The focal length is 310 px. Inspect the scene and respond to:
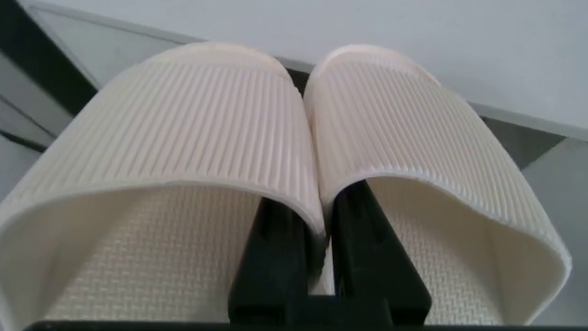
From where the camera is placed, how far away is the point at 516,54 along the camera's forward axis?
0.313m

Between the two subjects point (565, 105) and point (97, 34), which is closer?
point (565, 105)

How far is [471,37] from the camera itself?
0.330 meters

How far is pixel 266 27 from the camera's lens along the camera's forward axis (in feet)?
1.199

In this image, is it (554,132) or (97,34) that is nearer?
(554,132)

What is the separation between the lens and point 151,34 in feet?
1.239

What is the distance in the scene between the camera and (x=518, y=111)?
276mm

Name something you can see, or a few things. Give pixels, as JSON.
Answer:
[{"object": "cream slippers", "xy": [273, 138]}]

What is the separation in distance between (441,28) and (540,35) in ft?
0.322

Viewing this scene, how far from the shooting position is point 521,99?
11.17 inches

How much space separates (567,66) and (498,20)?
0.086 m

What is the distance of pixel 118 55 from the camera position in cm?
37.4

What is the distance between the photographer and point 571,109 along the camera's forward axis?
27.7 centimetres

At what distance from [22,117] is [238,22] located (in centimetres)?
57.3

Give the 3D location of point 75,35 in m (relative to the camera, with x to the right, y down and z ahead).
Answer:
(-0.281, -0.167, 0.388)

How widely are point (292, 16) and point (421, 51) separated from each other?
15.8cm

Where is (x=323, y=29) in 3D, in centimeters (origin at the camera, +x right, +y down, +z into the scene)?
(3.4, -15.8, 35.5)
